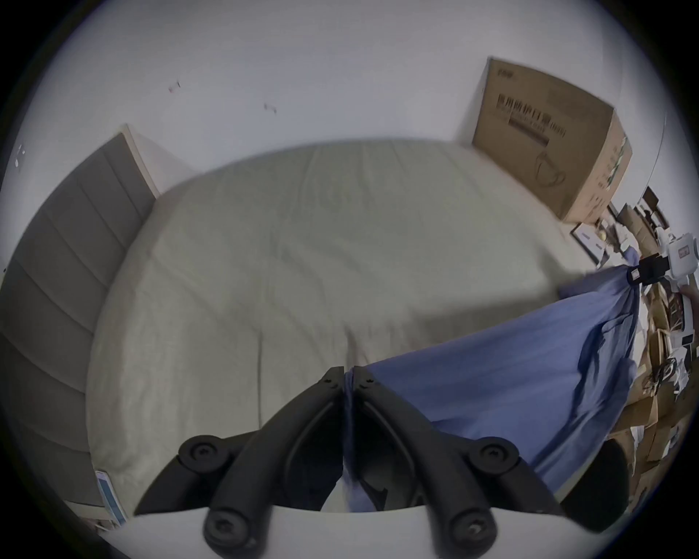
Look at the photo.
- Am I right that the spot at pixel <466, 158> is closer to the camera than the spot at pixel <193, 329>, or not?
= Nope.
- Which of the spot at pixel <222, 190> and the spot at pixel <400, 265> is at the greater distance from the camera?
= spot at pixel <222, 190>
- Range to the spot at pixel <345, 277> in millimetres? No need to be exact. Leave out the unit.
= 319
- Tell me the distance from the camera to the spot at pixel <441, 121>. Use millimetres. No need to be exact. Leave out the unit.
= 683
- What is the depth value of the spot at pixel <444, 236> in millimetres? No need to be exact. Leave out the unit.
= 370
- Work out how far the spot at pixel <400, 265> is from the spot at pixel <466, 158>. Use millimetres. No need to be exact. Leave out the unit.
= 666
